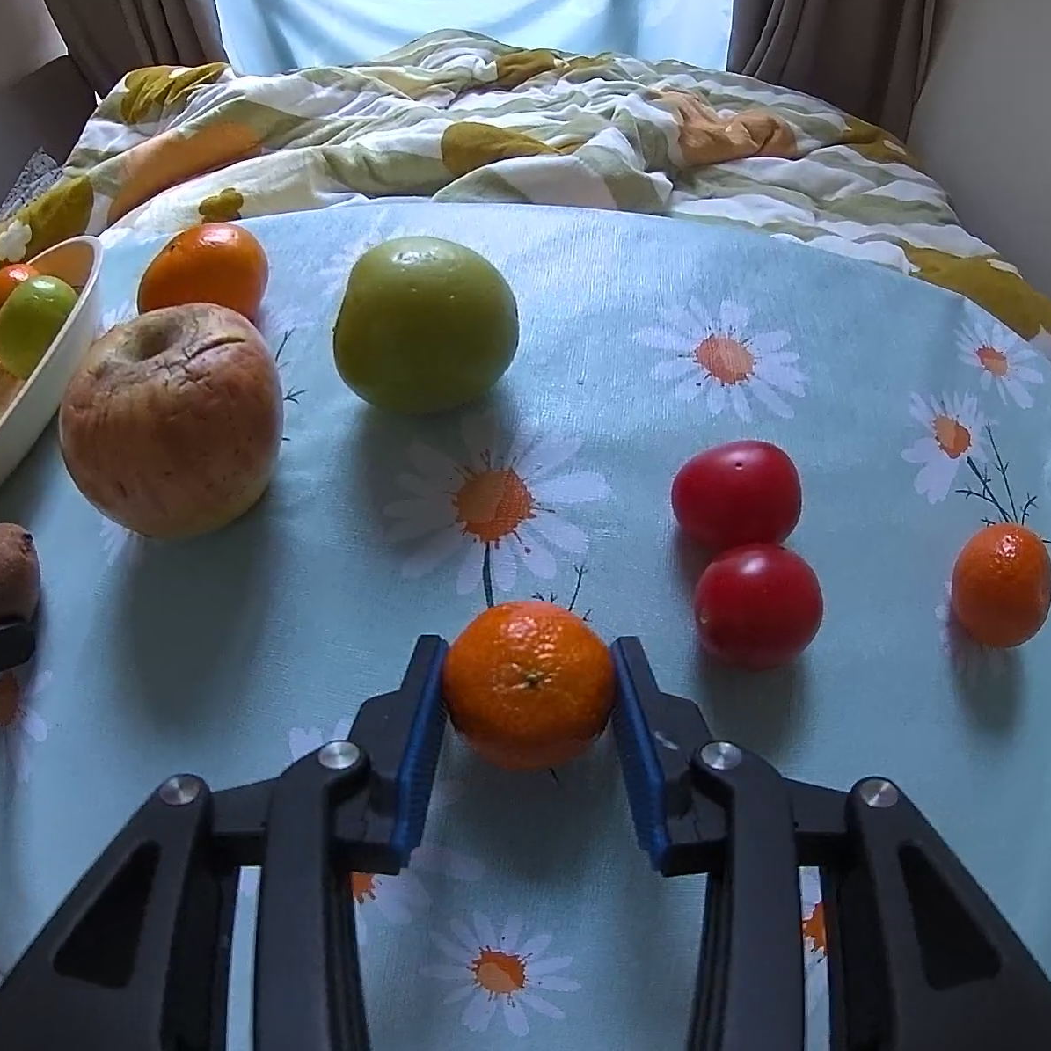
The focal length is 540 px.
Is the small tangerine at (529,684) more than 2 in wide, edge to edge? No
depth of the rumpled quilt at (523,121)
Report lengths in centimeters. 64.8 cm from the camera.
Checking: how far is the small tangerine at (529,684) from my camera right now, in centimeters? Around 9.6 cm.
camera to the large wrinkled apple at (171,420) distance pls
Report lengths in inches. It's 4.2 in away.
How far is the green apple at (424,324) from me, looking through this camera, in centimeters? Roughly 13.4 cm.
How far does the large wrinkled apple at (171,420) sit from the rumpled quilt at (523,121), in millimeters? It comes to 791 mm.
